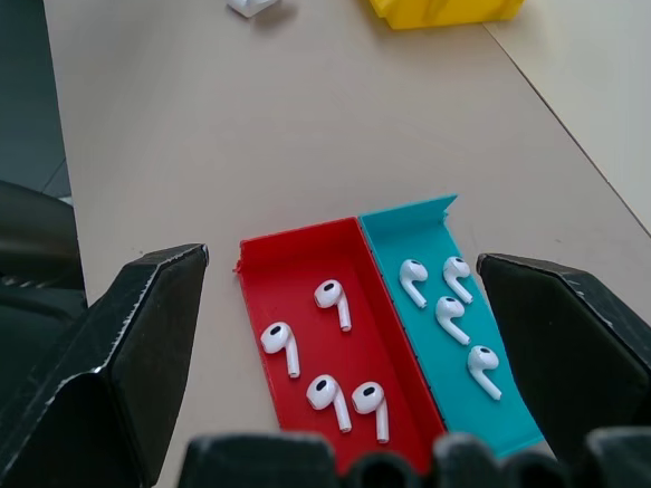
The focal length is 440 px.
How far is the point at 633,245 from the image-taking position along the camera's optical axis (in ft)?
1.057

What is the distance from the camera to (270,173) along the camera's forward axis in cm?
30.6

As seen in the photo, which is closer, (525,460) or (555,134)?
(525,460)

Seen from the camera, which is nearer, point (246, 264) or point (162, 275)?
point (162, 275)

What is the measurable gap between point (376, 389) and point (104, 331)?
192mm

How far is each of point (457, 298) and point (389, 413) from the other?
0.083 m

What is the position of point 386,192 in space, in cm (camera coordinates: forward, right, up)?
(31.2, 4.3, 3.7)

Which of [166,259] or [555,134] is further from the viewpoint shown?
[555,134]

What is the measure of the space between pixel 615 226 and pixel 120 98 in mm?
379

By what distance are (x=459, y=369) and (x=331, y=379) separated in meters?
0.076

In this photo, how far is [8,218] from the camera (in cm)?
39.4

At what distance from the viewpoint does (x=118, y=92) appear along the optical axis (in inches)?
12.71

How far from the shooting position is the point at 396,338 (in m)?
0.240

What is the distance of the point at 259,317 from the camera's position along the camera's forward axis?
25.3 cm

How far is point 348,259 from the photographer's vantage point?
0.275 m

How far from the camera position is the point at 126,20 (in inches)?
14.20

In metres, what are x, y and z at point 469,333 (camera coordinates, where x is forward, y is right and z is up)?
(0.264, 0.086, -0.053)

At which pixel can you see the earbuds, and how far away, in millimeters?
[329,294], 253 millimeters
